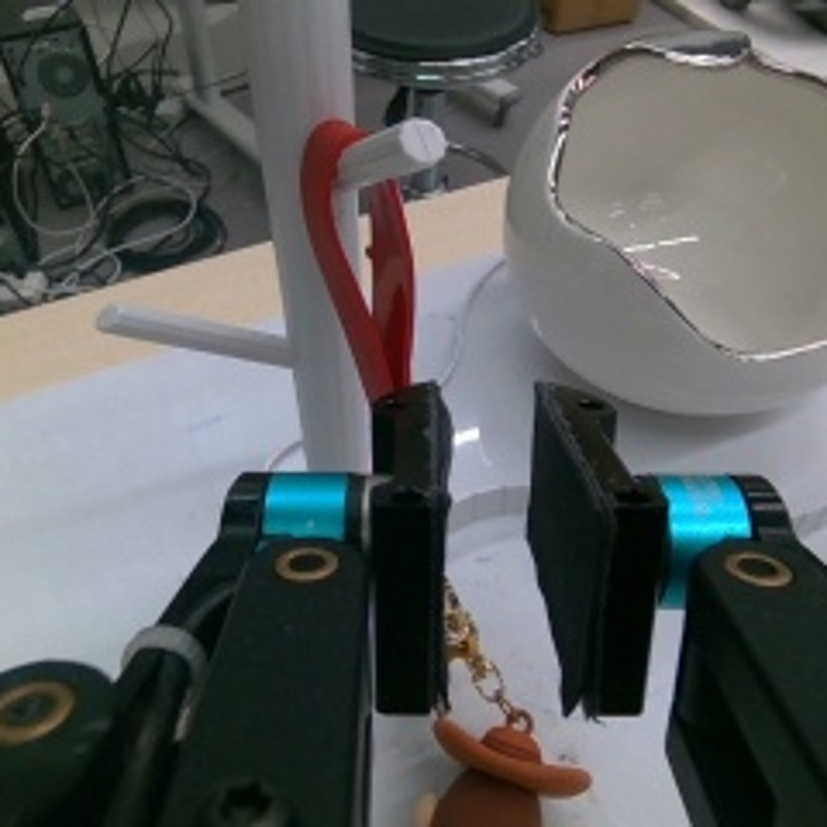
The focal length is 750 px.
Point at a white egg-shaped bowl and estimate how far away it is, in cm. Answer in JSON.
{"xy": [721, 215], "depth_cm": 29.7}
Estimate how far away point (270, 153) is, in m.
0.149
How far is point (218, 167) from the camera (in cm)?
171.6
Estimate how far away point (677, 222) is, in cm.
30.0
